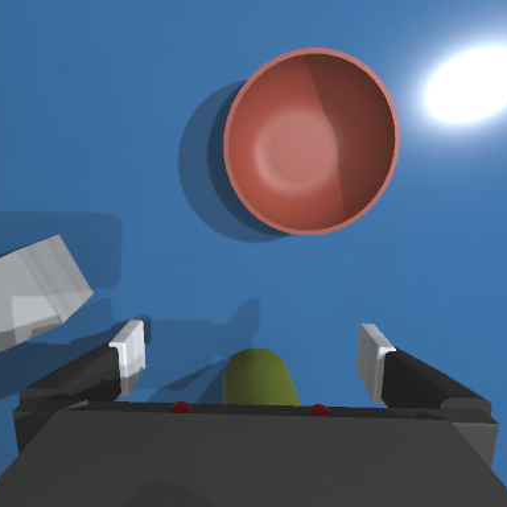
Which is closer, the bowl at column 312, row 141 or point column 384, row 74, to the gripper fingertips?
It would be the bowl.
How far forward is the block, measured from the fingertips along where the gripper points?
Close to 5.1cm.
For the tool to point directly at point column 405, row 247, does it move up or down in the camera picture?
I'd say up.
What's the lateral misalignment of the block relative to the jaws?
Roughly 13.6cm left for the block.
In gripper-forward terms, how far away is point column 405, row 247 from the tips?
13.2cm or so.
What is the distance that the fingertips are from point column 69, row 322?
17.8cm from the fingertips.
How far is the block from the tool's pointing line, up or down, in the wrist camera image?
You need 0.3cm up.
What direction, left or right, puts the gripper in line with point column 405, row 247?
Right, that's it.
